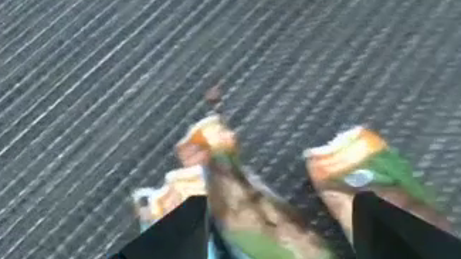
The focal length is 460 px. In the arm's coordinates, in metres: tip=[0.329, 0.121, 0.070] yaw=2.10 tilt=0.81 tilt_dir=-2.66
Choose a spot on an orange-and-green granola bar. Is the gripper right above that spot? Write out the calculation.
Orange-and-green granola bar: at (274, 239)
Where the gripper would land: (259, 253)
Offset right in the image ≈ 0.005 m
Offset up in the image ≈ 0.005 m
Image right, in the arm's axes = (cos(yaw), sin(yaw)) = (cos(2.10), sin(2.10)) = (-0.505, 0.863)
Image up, in the arm's axes = (-sin(yaw), cos(yaw)) = (-0.863, -0.505)
Move = offset right × image right + offset up × image up = 0.005 × (-0.505, 0.863) + 0.005 × (-0.863, -0.505) = (-0.007, 0.002) m
New position = tip + move = (0.329, 0.121) + (-0.007, 0.002) = (0.322, 0.123) m
Distance to move = √((-0.007)² + 0.002²) = 0.007 m
Lined up (within 0.02 m)? 0.007 < 0.02, so yes
